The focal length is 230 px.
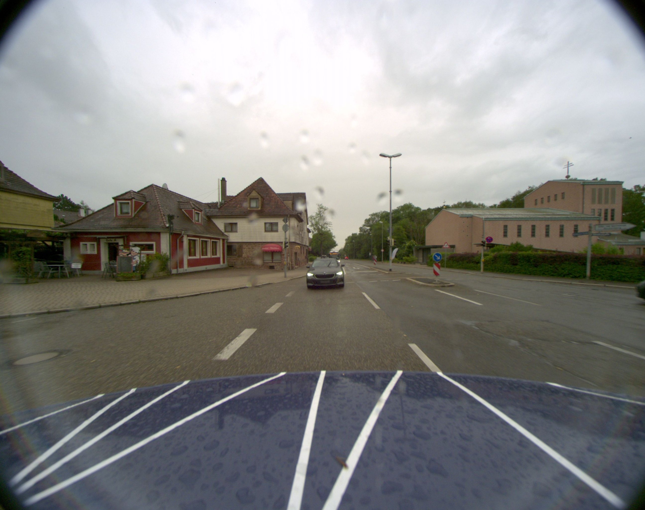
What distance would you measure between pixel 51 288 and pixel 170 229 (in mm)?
6059

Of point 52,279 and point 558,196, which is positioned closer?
point 52,279

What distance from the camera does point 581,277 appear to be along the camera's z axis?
14563mm

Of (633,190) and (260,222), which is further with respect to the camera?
(633,190)

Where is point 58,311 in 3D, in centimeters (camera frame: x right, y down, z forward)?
(-858, 175, 731)

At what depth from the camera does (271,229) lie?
25.9 m

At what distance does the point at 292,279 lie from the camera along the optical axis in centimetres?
1722

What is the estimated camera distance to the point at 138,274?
13.3 meters

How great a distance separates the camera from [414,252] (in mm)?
55370

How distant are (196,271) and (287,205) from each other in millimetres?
11792

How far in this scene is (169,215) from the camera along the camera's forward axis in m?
15.4

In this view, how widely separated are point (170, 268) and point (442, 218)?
52580 millimetres

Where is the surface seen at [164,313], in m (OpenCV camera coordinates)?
(-5.11, 1.79, 7.29)

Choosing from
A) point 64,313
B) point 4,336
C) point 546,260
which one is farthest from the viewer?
point 546,260

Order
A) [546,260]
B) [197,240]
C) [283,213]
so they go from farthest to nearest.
[283,213]
[197,240]
[546,260]

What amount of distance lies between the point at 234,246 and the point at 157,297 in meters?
16.8

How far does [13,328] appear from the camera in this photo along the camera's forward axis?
593 cm

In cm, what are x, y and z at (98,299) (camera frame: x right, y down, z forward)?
(-894, 168, 901)

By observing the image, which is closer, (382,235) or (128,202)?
(128,202)

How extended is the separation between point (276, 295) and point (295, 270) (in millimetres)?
15311

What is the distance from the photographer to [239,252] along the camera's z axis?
25705 millimetres

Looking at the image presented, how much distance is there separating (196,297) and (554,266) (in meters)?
22.7

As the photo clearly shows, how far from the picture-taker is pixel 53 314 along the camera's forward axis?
7029 millimetres
